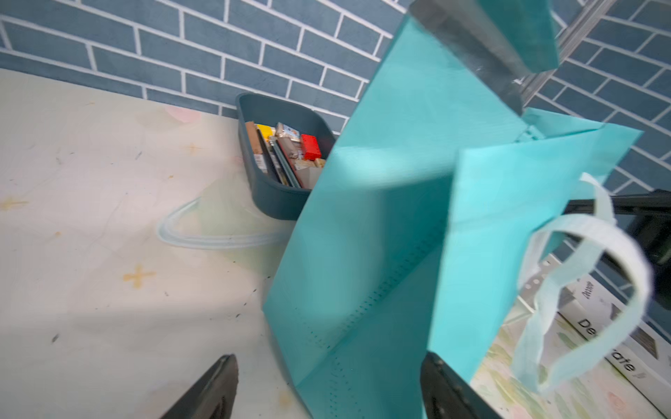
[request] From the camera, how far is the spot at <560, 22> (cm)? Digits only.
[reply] 58.1
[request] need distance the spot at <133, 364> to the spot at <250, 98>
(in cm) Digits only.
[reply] 38.3
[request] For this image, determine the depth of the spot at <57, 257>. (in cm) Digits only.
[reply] 20.9
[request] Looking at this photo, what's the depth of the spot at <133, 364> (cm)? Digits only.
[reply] 18.2
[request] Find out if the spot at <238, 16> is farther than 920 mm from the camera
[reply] nope
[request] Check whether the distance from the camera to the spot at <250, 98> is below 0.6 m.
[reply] yep
